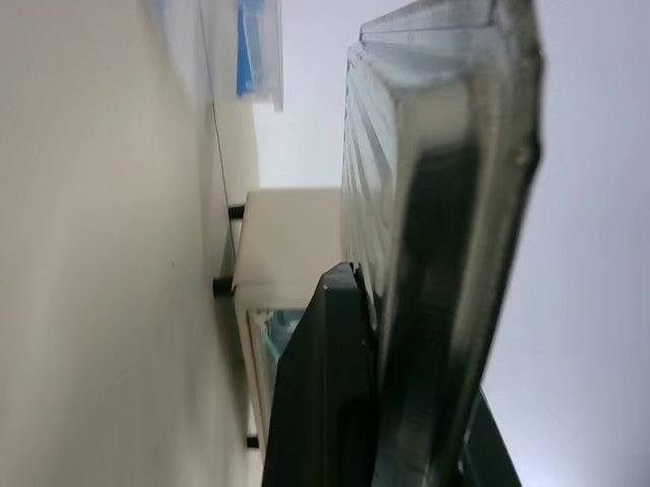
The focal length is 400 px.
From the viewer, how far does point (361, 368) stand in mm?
61

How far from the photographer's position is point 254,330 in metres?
0.265

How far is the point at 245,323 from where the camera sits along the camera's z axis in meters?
0.262

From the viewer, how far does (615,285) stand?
0.737 m

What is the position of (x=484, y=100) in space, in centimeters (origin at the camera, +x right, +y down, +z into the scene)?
(2.0, -1.8, 5.0)

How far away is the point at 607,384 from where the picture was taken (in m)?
0.784

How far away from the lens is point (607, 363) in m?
0.771

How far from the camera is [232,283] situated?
0.843ft

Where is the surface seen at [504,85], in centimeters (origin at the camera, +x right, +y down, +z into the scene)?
(2.2, -1.9, 4.8)

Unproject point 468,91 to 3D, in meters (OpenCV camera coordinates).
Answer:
(0.018, -0.020, 0.051)

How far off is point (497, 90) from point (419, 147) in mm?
12

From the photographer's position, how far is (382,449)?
0.203 ft

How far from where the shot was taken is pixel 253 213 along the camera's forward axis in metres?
0.311
